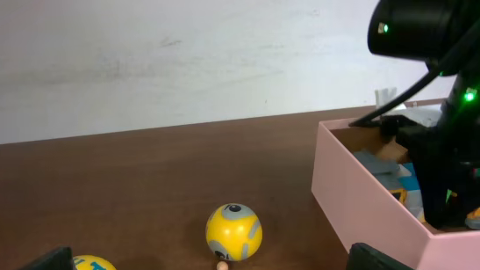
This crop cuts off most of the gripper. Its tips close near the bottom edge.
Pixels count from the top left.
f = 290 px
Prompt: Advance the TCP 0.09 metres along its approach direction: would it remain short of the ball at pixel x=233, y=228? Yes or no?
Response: Yes.

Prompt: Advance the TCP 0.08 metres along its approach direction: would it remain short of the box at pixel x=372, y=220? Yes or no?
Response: Yes.

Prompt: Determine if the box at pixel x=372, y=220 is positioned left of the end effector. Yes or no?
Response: No.

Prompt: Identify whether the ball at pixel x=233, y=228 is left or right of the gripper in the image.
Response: right

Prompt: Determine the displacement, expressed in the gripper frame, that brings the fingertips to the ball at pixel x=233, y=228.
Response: Right: 0.019 metres, down: 0.105 metres, forward: 0.143 metres.

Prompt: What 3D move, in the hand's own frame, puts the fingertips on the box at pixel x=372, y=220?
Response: Right: 0.136 metres, down: 0.082 metres, forward: 0.125 metres.

